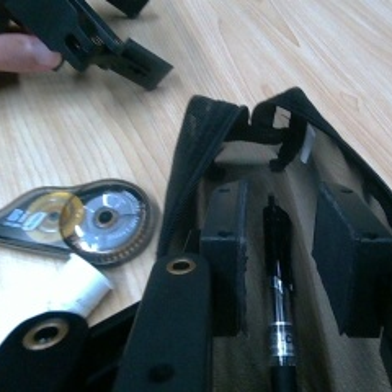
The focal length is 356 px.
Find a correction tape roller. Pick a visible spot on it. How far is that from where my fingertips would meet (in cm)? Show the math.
Where the fingertips would meet: at (274, 216), depth ≈ 11.2 cm
Correction tape roller: at (87, 217), depth ≈ 19.0 cm
Forward = object depth − fingertip depth = 19.0 − 11.2 = 7.8 cm
Right of the fingertips ≈ -9.4 cm
Down from the fingertips ≈ 0.6 cm
Total distance = √(forward² + right² + down²) = √(7.8² + (-9.4)² + 0.6²) = 12.2 cm
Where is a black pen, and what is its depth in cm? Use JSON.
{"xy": [277, 301], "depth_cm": 17.9}
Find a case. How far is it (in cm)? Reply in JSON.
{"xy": [186, 164], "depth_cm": 14.0}
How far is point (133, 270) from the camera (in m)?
0.191
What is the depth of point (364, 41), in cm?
32.4
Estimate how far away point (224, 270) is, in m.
0.076
